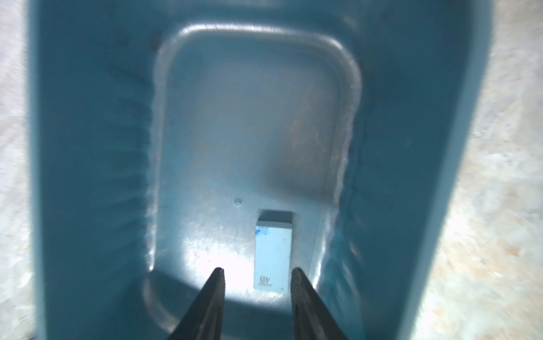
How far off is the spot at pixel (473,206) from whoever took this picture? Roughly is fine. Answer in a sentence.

The camera is separated from the spot at pixel (473,206) by 12 centimeters.

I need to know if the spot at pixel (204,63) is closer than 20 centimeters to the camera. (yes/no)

yes

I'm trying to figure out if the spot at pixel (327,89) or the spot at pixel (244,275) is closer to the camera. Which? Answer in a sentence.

In this photo, of the spot at pixel (327,89) and the spot at pixel (244,275), the one closer to the camera is the spot at pixel (327,89).

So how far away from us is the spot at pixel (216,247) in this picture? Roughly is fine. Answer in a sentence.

The spot at pixel (216,247) lies at roughly 14 centimeters from the camera.

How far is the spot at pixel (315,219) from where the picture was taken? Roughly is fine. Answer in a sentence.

The spot at pixel (315,219) sits 13 centimeters from the camera.

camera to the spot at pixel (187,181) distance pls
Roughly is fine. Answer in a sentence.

From the lens, the spot at pixel (187,181) is about 14 centimeters away.

